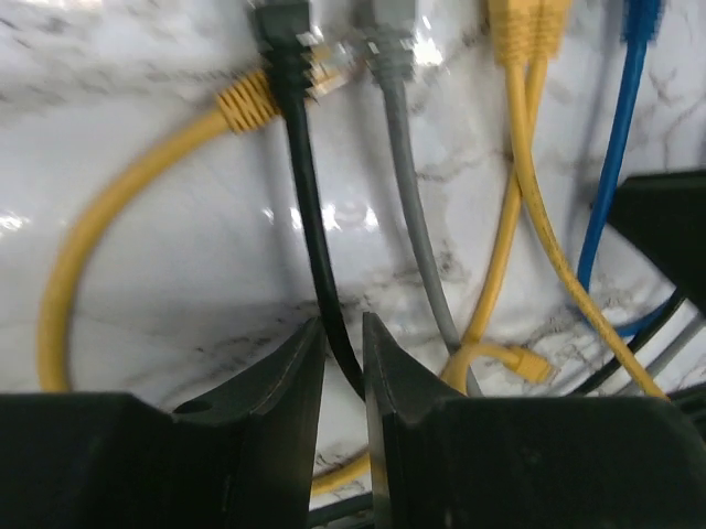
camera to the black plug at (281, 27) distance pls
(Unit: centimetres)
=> roughly 9.8 cm
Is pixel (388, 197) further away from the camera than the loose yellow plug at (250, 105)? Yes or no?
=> yes
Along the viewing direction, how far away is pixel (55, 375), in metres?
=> roughly 0.117 m
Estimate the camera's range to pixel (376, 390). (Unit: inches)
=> roughly 3.3 in
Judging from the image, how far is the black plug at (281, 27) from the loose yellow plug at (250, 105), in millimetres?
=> roughly 20 mm
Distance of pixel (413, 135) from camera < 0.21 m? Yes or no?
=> yes
